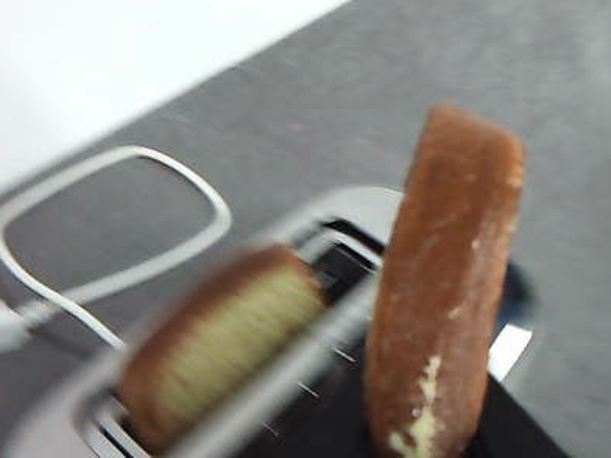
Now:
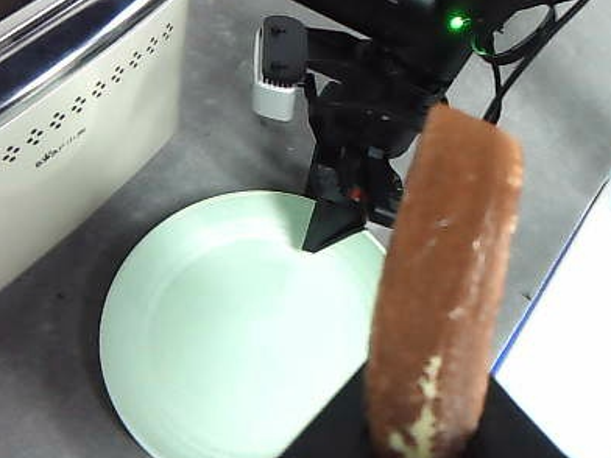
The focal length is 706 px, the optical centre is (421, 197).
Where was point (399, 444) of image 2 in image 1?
moved
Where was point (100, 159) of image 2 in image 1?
out of view
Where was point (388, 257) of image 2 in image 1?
moved
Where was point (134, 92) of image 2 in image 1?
hidden
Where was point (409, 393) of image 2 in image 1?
moved
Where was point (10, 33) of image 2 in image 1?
hidden
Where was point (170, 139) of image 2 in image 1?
hidden
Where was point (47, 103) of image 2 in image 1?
out of view
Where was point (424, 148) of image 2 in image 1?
moved
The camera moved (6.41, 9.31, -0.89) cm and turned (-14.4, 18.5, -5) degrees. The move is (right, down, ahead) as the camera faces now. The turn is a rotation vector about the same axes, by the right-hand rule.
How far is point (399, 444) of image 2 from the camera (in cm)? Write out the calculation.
Same point in image 1: it moved, so can't triangulate
Estimated depth ≈ 8.3 cm
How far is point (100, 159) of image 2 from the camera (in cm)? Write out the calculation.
Same point in image 1: out of view, so can't triangulate
Estimated depth ≈ 41.9 cm
